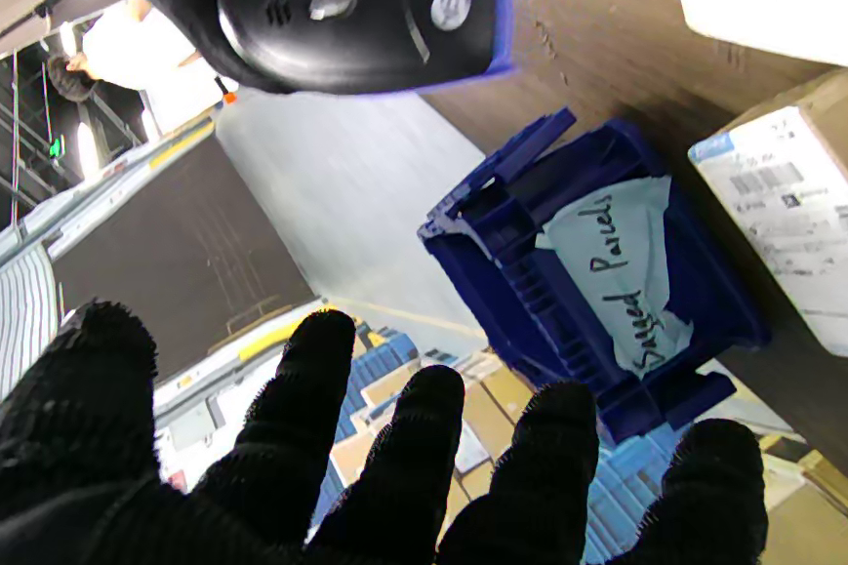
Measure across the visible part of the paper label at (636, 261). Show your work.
Physical span ≈ 12.1 cm
Endpoints: (590, 194), (690, 338)
Span in the image = √((690 − 590)² + (338 − 194)²) = 175 px
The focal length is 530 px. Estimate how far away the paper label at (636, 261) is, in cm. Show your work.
Distance from the camera = focal length × physical span ÷ span in the image = 530 × 12.1 ÷ 175 = 36.6 cm
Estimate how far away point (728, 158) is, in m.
0.255
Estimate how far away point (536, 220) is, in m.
0.359
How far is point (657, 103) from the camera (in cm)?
35.1
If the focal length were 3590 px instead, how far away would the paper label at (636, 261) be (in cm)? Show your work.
Distance from the camera = focal length × physical span ÷ span in the image = 3590 × 12.1 ÷ 175 = 248.2 cm
